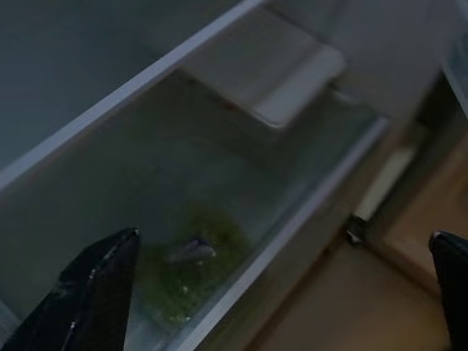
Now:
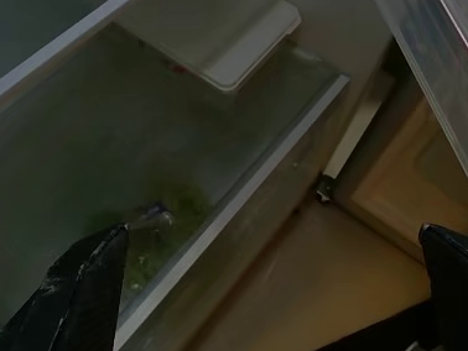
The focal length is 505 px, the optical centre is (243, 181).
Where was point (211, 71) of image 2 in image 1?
[261, 108]
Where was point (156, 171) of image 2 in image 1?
[202, 204]
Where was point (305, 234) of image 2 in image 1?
[334, 275]
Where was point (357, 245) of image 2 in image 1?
[386, 288]
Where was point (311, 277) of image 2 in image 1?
[340, 318]
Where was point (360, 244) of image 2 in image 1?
[389, 286]
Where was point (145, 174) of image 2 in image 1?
[191, 207]
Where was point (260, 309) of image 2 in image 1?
[290, 350]
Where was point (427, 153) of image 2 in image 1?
[466, 195]
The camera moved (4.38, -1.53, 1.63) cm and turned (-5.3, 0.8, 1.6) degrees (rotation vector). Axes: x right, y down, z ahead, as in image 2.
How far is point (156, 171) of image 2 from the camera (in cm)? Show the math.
Match in image 1: (202, 204)
Lens distortion: small
With the camera's turn undone = (202, 204) rotated by (5.3, -0.8, -1.6) degrees = (195, 158)
Shift in x = 195 - 156 = 39 px
Pixels from centre = 195 - 243 = -48 px
Depth = (focal length · move right - pixels from centre · move ahead) / shift = (505 · 4.38 - (-48) · 1.63) / 39 = (2211.9 - (-78.24)) / 39 = 2290.14 / 39 = 58.7 cm
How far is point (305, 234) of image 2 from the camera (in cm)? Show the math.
Match in image 1: (334, 275)
Lens distortion: small
With the camera's turn undone = (334, 275) rotated by (5.3, -0.8, -1.6) degrees = (328, 225)
Shift in x = 328 - 305 = 23 px
Pixels from centre = 328 - 243 = 85 px
Depth = (focal length · move right - pixels from centre · move ahead) / shift = (505 · 4.38 - 85 · 1.63) / 23 = (2211.9 - 138.55) / 23 = 2073.35 / 23 = 90.1 cm
